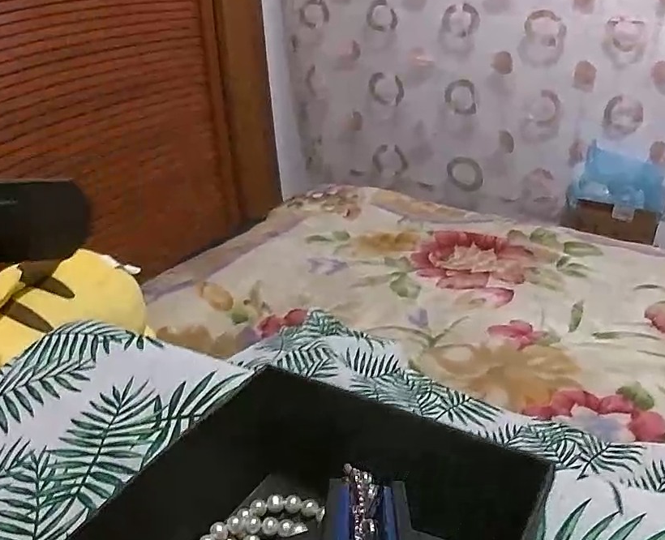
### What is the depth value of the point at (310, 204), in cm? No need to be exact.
137 cm

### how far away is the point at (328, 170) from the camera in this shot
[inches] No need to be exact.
91 in

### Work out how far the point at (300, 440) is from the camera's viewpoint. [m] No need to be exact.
0.21 m

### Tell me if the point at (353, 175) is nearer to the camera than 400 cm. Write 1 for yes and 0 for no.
1

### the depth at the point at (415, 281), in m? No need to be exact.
1.01 m

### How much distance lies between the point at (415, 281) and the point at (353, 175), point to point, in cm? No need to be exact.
133 cm

